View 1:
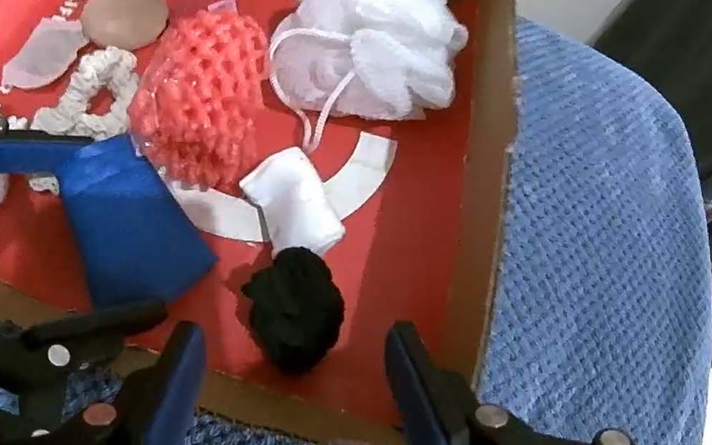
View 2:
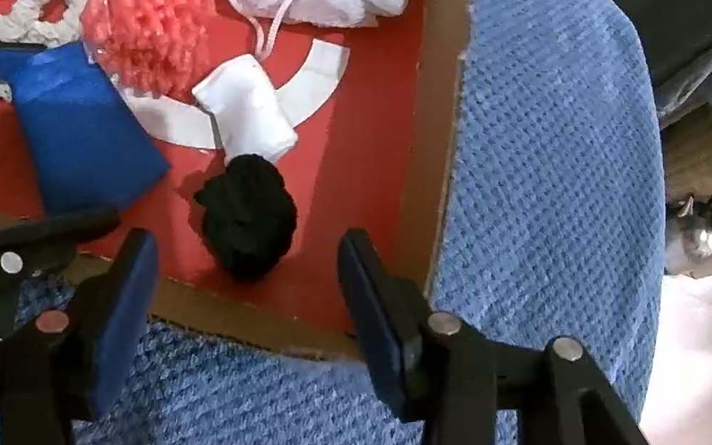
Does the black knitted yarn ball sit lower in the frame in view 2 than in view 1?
no
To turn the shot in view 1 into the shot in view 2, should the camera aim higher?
no
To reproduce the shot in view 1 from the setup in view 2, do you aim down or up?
up
